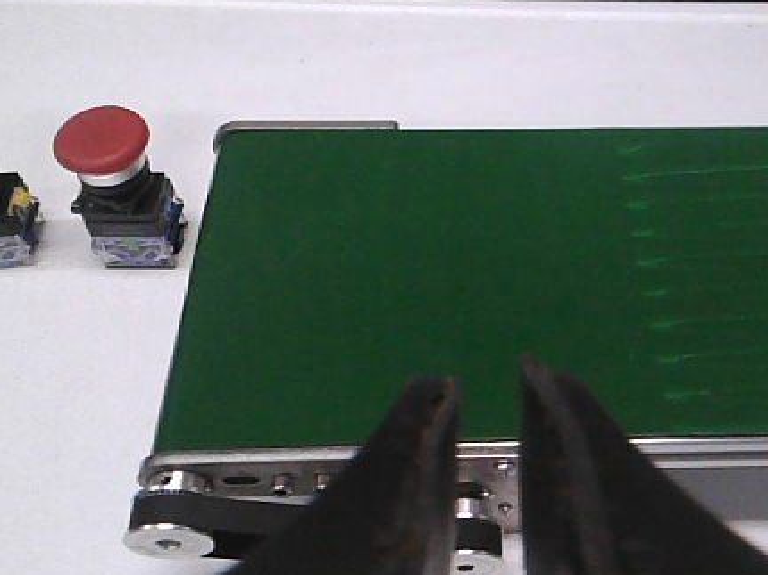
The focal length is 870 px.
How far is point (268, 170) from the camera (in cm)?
36.9
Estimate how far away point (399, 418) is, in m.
0.102
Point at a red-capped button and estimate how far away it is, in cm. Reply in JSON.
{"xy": [100, 141], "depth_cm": 36.8}
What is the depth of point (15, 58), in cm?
50.9
